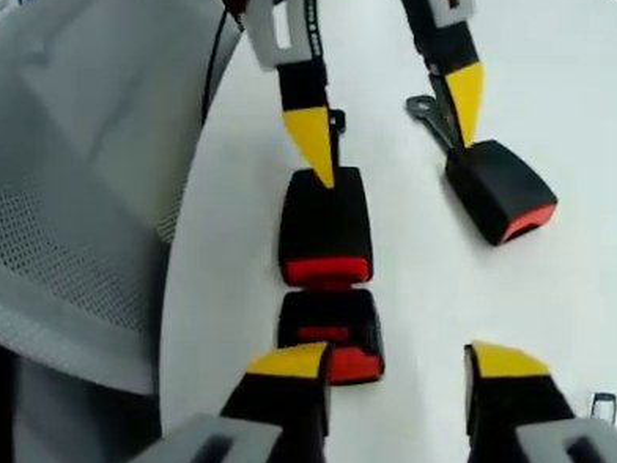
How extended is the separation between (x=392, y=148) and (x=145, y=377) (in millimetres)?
237

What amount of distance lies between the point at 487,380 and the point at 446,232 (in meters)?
0.135

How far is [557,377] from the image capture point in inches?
5.46

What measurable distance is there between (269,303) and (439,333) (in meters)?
0.097

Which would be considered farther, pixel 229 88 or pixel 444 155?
pixel 229 88

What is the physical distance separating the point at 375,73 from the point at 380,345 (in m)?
0.264

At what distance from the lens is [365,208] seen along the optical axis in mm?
185

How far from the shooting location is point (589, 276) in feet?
0.540

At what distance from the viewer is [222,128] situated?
27.7 cm

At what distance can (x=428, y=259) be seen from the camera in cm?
19.2

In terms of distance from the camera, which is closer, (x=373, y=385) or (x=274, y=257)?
(x=373, y=385)

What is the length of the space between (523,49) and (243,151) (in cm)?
38.0

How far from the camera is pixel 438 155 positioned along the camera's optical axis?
0.235m

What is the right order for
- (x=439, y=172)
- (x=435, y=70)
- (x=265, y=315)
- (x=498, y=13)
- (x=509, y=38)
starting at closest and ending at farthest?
(x=435, y=70) < (x=265, y=315) < (x=439, y=172) < (x=509, y=38) < (x=498, y=13)

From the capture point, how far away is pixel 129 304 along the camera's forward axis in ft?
0.625

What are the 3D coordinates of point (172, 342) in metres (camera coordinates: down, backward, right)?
(0.067, -0.182, -0.085)

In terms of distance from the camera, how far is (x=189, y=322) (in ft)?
0.619

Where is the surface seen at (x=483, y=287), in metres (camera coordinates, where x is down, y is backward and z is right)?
(0.035, -0.176, 0.102)

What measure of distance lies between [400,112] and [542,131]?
13.6 cm

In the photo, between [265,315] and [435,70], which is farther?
[265,315]

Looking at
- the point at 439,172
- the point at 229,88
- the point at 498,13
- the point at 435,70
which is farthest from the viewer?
the point at 498,13

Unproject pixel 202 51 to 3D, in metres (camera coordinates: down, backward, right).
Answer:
(-0.195, -0.325, -0.131)

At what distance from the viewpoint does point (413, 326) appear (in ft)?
0.564
